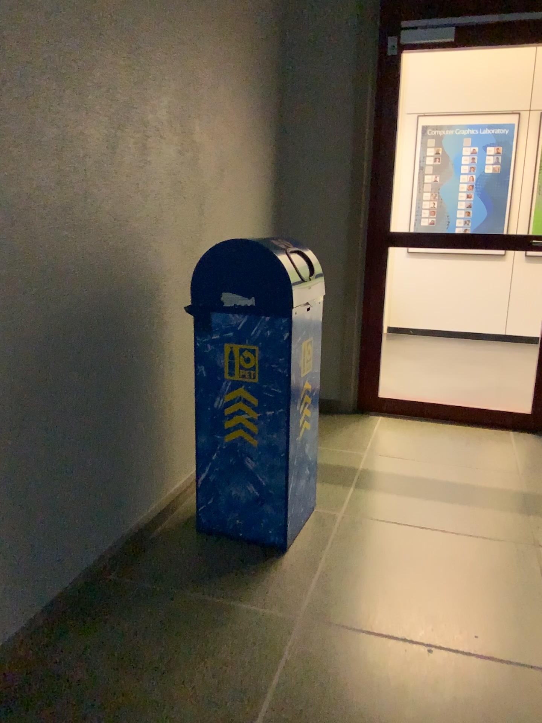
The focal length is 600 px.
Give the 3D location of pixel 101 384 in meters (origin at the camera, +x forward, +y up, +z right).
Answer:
(1.91, -0.10, -0.54)

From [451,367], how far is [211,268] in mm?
3084

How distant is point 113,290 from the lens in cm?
192

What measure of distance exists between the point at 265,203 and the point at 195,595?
2243mm

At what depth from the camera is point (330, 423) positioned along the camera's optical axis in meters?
3.49

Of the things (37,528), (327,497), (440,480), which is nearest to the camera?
(37,528)

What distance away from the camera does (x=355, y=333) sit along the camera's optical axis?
361 centimetres

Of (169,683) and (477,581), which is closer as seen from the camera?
(169,683)

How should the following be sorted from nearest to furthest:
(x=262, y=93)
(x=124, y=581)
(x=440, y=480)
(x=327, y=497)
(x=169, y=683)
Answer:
(x=169, y=683)
(x=124, y=581)
(x=327, y=497)
(x=440, y=480)
(x=262, y=93)

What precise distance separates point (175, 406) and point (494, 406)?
85.7 inches

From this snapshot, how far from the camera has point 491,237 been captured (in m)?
3.38

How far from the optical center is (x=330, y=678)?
61.0 inches

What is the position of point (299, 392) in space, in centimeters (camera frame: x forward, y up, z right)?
(221, -14, 11)

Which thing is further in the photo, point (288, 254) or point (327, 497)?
point (327, 497)

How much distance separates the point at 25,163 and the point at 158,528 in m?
1.37

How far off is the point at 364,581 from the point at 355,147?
2.40m

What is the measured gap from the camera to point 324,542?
86.6 inches

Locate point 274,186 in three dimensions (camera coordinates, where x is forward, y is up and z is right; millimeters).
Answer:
(3523, 983, 23)

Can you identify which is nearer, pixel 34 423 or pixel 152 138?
pixel 34 423

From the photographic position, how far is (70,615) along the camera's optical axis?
175cm

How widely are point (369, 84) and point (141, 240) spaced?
75.9 inches

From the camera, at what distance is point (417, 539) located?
2232 millimetres

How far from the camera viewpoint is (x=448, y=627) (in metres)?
1.75
